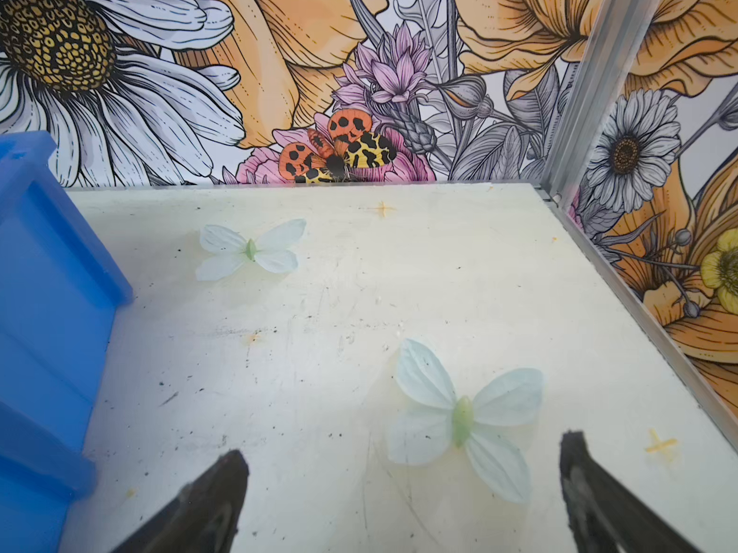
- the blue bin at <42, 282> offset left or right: Left: 20.0 centimetres
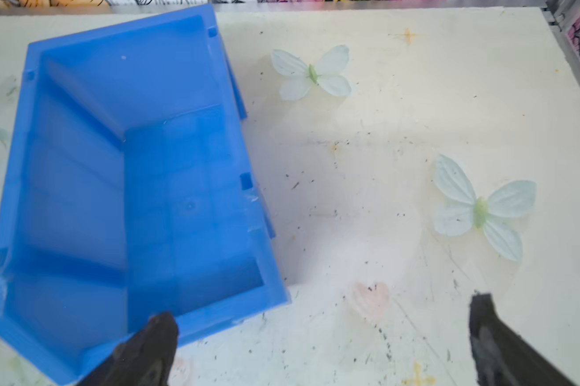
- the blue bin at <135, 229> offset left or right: Left: 18.0 centimetres
